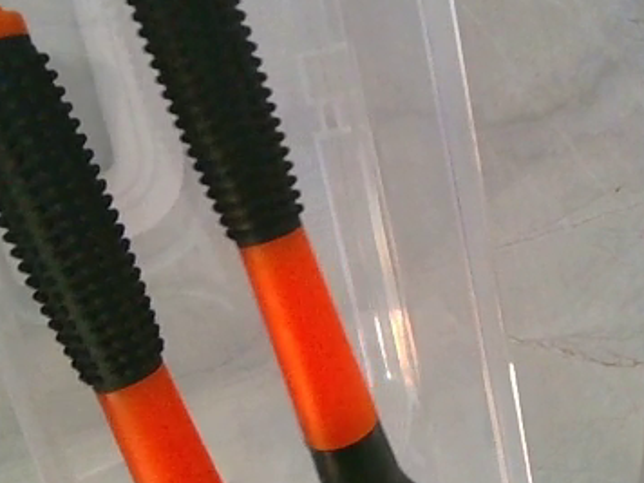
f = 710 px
whether point (539, 71) is farther from the viewer than the orange screwdriver at (257, 199)
True or false?
=> True
whether point (534, 125) is farther from the viewer than point (270, 163)
True or false?
=> True
whether point (420, 42) is farther from the viewer than point (643, 449)
True or false?
=> False
Estimate the camera's range to point (259, 350). Measure in cm. A rough figure will do. Reply in plain English.
=> The distance from the camera to point (259, 350) is 23 cm.
distance the orange screwdriver at (257, 199) and point (420, 42)
Measure in cm. A rough figure will do. Reply in plain English.
=> The estimated distance from point (420, 42) to the orange screwdriver at (257, 199) is 16 cm.
Work out how far point (388, 366) is from the camera's viewpoint. Measure in cm. A rough figure will do. Reply in plain English.
=> The camera sees point (388, 366) at a depth of 25 cm.
Calculate the distance from point (388, 366) to point (534, 125). Measure in cm. A rough figure will do. Reply in plain English.
=> Taking depth into account, point (388, 366) and point (534, 125) are 10 cm apart.
